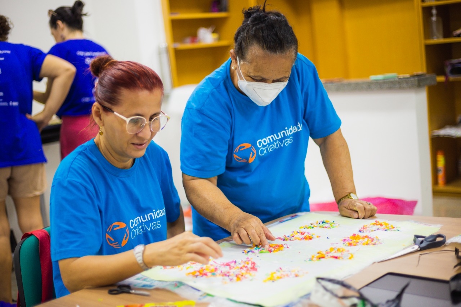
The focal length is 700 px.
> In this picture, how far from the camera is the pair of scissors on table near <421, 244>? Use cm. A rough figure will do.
184
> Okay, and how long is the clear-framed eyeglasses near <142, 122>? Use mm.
182
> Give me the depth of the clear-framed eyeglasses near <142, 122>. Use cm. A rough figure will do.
188
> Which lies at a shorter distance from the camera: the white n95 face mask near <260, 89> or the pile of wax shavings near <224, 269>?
pile of wax shavings
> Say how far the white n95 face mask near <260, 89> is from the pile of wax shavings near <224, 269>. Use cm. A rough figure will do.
60
